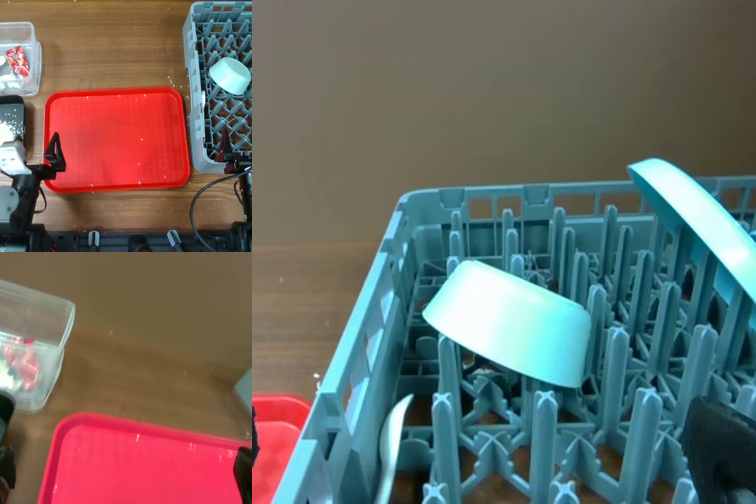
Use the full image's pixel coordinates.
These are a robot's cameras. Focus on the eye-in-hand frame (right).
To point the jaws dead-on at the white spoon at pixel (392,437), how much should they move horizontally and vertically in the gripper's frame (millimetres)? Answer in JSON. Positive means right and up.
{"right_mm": -47, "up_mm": -144}
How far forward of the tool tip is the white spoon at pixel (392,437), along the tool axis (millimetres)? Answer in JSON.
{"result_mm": 129}
